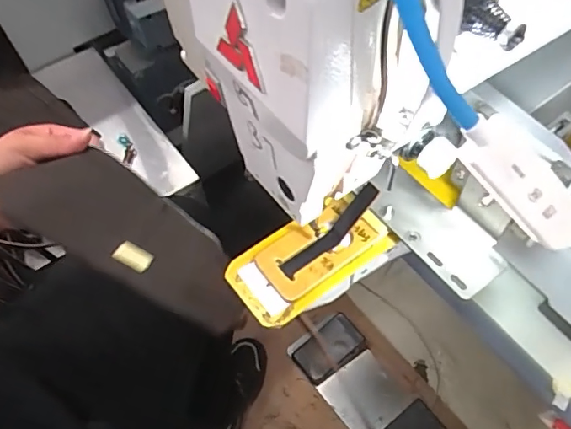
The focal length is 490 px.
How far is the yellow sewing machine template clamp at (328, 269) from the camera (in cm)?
39.9
